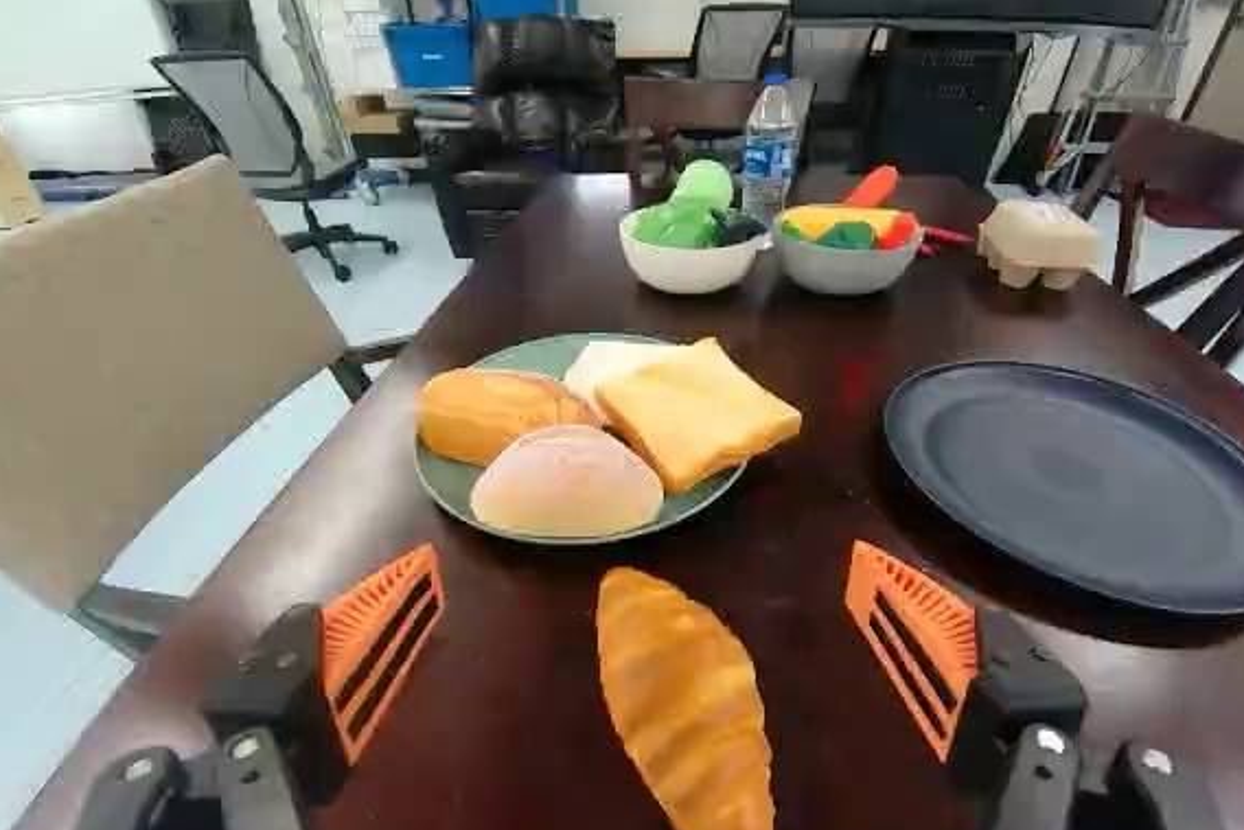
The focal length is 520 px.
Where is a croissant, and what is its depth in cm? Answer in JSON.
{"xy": [688, 730], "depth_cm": 20.6}
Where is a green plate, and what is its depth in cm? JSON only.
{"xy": [542, 358], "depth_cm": 48.3}
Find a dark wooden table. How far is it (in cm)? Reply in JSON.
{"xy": [474, 796], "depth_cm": 22.2}
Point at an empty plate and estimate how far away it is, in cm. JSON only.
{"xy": [1096, 482], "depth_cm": 36.4}
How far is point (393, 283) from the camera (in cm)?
254.9
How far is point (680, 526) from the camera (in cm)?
34.1
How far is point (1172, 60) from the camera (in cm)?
303.6
